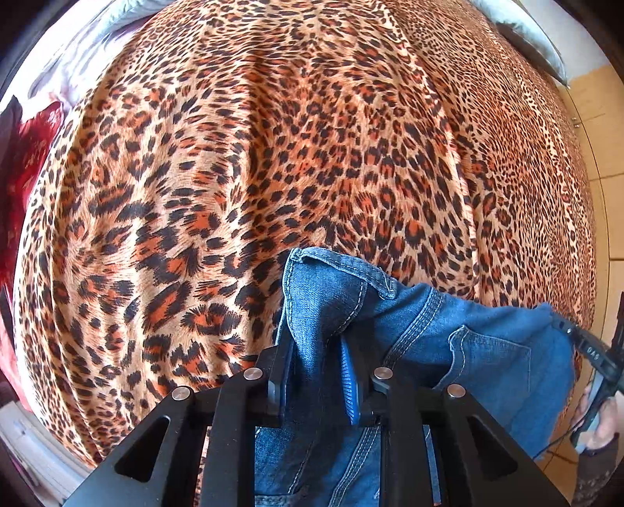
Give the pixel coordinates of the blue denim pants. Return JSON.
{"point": [449, 343]}
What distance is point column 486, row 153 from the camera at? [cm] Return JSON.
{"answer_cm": 20.7}
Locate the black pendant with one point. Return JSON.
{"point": null}
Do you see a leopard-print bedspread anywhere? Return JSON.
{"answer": true}
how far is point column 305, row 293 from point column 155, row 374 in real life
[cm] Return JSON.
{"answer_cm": 12.5}
